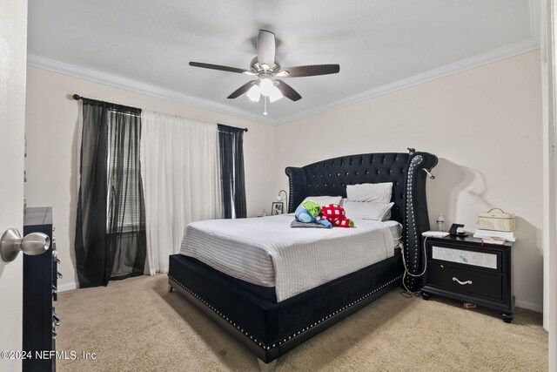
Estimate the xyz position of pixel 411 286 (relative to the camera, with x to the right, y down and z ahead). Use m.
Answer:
(1.43, 1.08, 2.72)

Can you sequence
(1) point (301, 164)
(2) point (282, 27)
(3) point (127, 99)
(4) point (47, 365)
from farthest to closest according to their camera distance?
(1) point (301, 164) > (3) point (127, 99) > (2) point (282, 27) > (4) point (47, 365)

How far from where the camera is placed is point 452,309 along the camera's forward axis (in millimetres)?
2350

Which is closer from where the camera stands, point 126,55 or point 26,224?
point 26,224

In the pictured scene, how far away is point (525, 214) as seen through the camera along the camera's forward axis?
240cm

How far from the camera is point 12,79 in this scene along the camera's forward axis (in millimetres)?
551

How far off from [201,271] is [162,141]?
216cm

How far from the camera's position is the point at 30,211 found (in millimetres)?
1646

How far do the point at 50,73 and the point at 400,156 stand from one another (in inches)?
165

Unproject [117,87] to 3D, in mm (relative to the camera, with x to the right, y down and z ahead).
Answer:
(-2059, -1261, 3232)

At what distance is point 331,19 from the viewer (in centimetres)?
210

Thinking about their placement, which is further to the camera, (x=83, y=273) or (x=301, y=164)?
(x=301, y=164)

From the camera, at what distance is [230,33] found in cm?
228

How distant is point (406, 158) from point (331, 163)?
1137 mm

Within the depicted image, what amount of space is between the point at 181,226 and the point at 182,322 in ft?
5.79

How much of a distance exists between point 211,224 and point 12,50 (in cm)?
217

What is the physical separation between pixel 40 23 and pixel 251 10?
182cm

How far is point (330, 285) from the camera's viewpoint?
6.26ft

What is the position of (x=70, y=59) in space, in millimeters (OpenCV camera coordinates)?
(-2255, -1371, 2738)

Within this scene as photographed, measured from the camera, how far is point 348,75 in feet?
10.1

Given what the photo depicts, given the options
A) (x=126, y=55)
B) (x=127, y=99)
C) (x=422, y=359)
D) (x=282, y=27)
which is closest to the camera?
(x=422, y=359)

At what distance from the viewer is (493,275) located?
2.22m

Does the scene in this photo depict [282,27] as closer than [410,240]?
Yes
